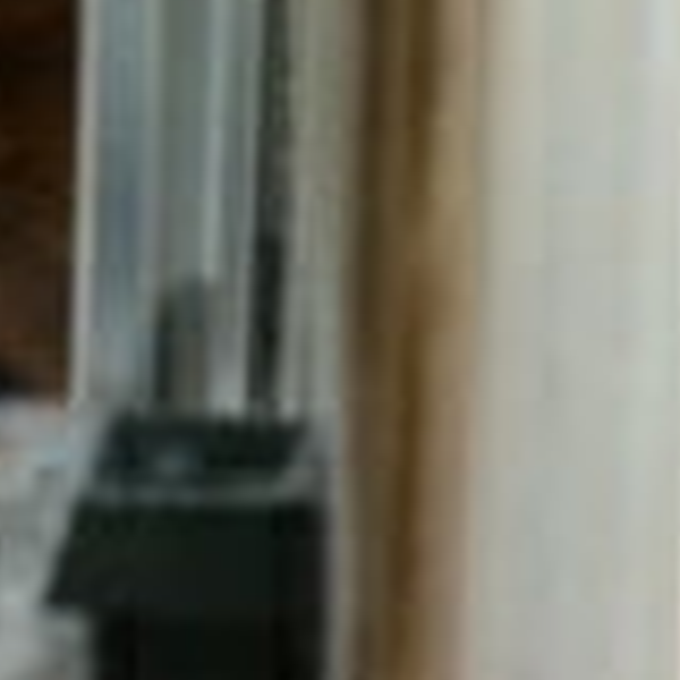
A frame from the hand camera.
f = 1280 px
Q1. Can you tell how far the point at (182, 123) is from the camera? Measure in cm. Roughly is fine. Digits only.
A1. 7

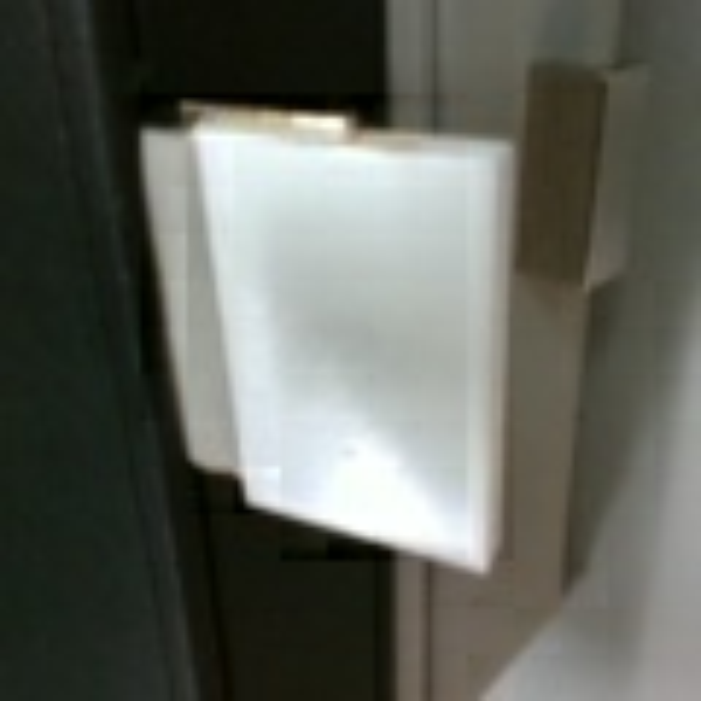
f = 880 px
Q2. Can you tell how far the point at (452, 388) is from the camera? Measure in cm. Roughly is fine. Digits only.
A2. 8

